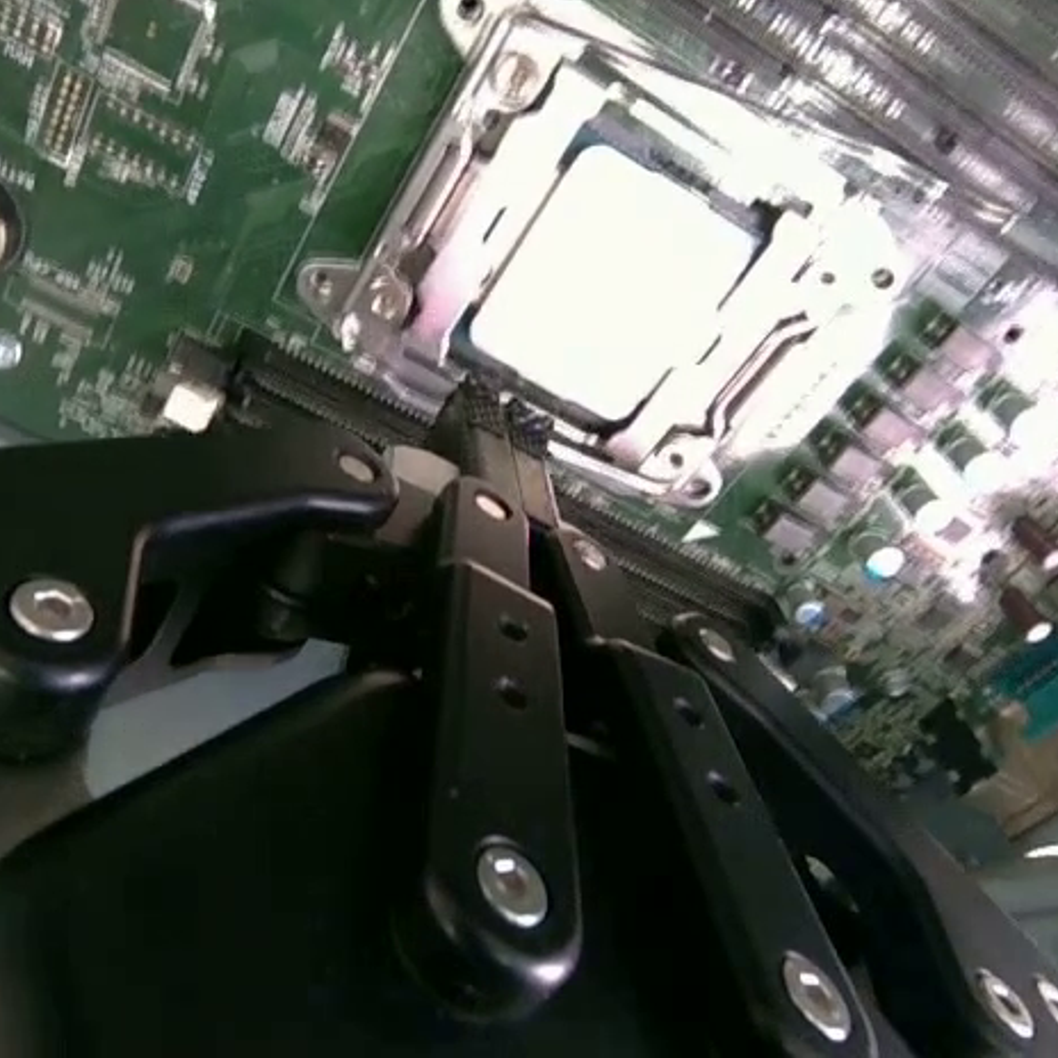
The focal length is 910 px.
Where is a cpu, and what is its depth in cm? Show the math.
Position in the image: (612, 283)
Edges: (548, 391), (682, 187)
Span in pixels = sqrt((682 - 548)^2 + (391 - 187)^2) = 244 px
True span ≈ 4.5 cm
Depth = focal length * true span / span in pixels = 910 * 4.5 / 244 = 16.8 cm
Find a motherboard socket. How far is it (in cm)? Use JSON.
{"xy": [375, 306], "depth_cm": 17.6}
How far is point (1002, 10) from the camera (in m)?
0.147
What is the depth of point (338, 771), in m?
0.074
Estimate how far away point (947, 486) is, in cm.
19.8
